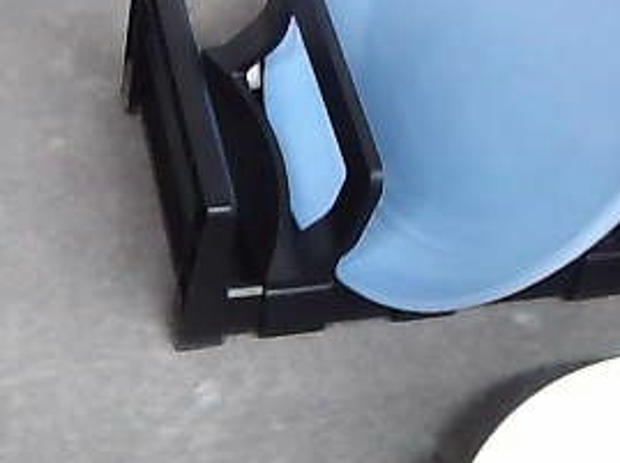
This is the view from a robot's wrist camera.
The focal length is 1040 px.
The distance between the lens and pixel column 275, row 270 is 35 centimeters.
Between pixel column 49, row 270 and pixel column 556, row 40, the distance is 18 centimeters.
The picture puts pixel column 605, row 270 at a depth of 40 centimeters.
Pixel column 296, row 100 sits 40 centimeters from the camera.
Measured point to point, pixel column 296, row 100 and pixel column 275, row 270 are 8 centimeters apart.
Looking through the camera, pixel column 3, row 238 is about 37 centimeters away.
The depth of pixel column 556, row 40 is 32 centimeters.
